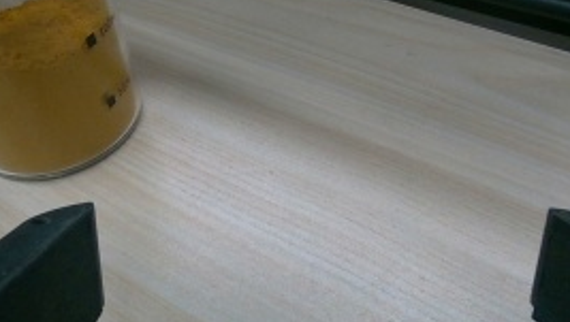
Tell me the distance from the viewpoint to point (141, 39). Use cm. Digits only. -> 27.6
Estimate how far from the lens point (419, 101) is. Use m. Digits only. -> 0.236
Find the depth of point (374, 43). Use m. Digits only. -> 0.272
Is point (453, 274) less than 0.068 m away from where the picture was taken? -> no
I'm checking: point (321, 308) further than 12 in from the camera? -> no
